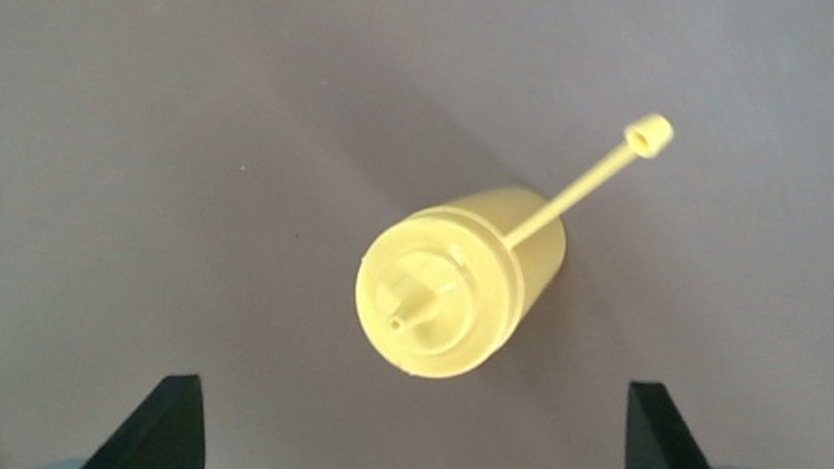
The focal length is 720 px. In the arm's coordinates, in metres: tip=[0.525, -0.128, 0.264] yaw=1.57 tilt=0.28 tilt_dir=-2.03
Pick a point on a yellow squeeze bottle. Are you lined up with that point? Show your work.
Yellow squeeze bottle: pixel (458, 270)
Spot straight below the gripper: (510, 294)
Offset right in the picture: about -0.016 m
Offset up in the picture: about 0.011 m
Picture right, in the arm's axes = (cos(yaw), sin(yaw)) = (cos(1.57), sin(1.57)) = (0.001, 1.000)
Picture up, in the arm's axes = (-sin(yaw), cos(yaw)) = (-1.000, 0.001)
Move = offset right * picture right + offset up * picture up = -0.016 * (0.001, 1.000) + 0.011 * (-1.000, 0.001) = (-0.011, -0.016) m
Goal = tip + move = (0.525, -0.128) + (-0.011, -0.016) = (0.514, -0.144) m
Distance to move = sqrt((-0.011)^2 + (-0.016)^2) = 0.019 m
Lined up (within 0.02 m)? 0.019 < 0.02, so yes
